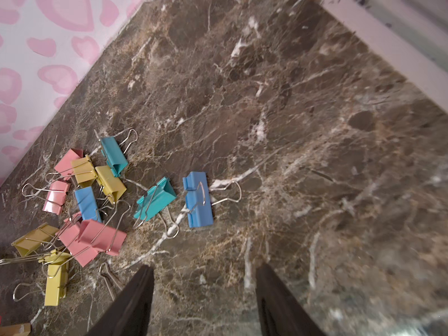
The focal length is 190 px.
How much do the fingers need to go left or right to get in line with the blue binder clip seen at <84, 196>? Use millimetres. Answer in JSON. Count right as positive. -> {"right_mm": -160}
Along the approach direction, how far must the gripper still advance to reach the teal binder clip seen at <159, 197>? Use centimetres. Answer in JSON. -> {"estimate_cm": 10.9}
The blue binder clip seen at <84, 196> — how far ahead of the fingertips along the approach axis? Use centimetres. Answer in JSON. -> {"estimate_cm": 14.8}
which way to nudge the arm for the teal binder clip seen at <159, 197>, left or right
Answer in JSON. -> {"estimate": "left"}
